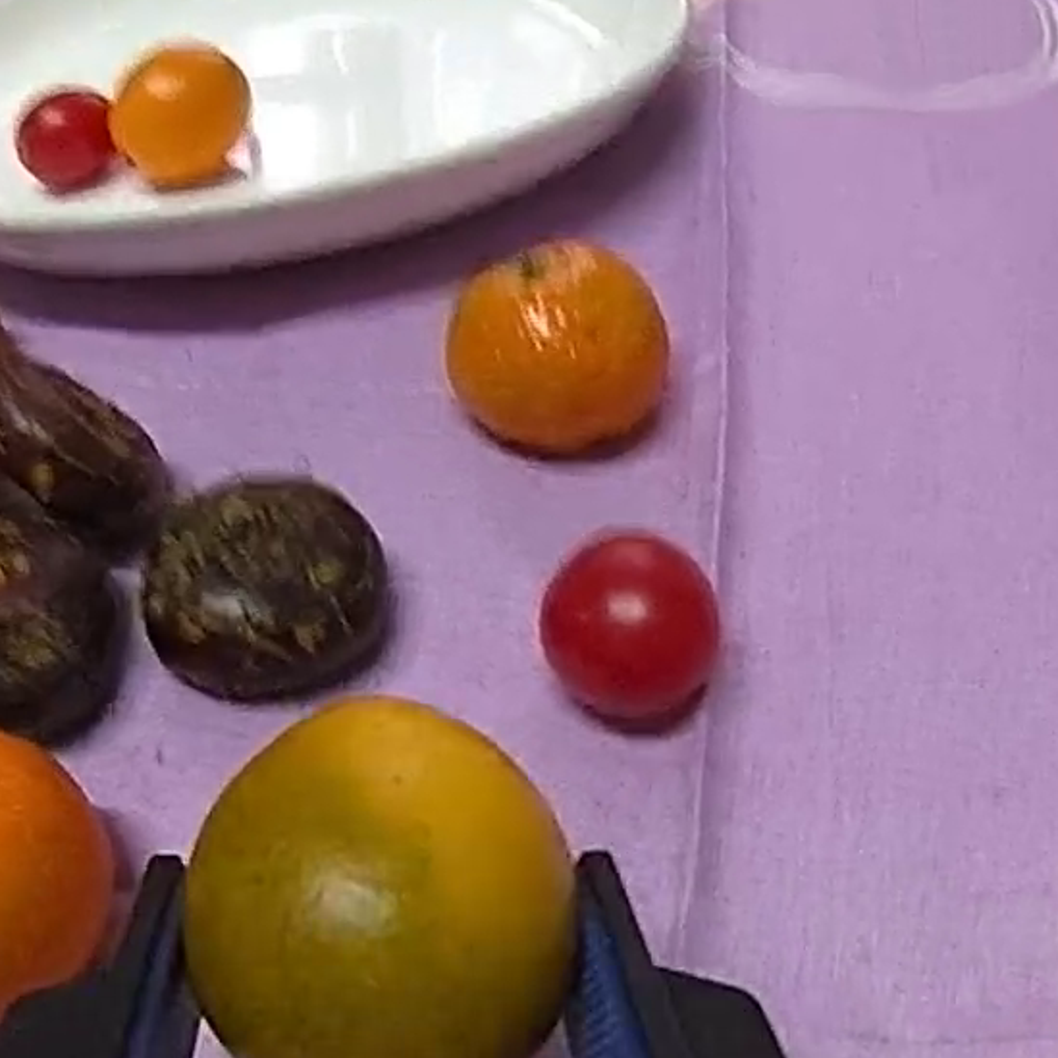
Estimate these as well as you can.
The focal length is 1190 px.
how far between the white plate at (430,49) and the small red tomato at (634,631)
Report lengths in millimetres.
258 millimetres.
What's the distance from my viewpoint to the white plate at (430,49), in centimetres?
35.7 centimetres.
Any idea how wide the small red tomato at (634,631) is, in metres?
0.028 metres.
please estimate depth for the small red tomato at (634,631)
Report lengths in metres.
0.174 metres.
